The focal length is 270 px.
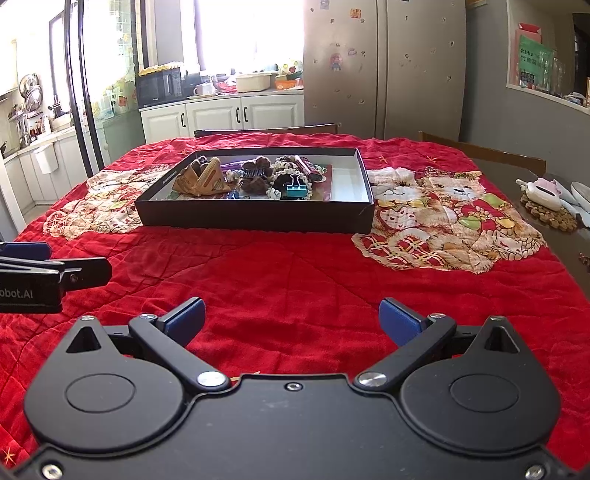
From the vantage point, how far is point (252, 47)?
190.1 cm

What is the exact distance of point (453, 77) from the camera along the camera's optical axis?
1145 mm

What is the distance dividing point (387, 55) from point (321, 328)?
1.454 m

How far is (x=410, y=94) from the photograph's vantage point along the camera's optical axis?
1.252m

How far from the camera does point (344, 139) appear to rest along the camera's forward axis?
0.649m

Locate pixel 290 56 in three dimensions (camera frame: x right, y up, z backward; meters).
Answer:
(-0.022, 1.385, -1.851)

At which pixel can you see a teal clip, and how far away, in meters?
[297,191], 0.365 meters

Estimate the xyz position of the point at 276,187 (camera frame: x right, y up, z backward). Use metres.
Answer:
(-0.026, 0.066, -0.407)

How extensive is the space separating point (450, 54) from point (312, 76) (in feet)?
2.611

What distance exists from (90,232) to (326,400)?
44.7 centimetres

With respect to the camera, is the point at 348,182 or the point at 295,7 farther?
the point at 295,7

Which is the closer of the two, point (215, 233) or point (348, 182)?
point (215, 233)

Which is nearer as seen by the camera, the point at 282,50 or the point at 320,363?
the point at 320,363

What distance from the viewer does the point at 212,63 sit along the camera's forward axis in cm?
200.0

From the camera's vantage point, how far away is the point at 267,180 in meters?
0.416

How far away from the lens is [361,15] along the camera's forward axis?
1.055 metres

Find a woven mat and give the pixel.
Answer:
(546, 207)

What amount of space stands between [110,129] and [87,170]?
0.395 meters

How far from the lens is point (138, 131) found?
6.487 ft
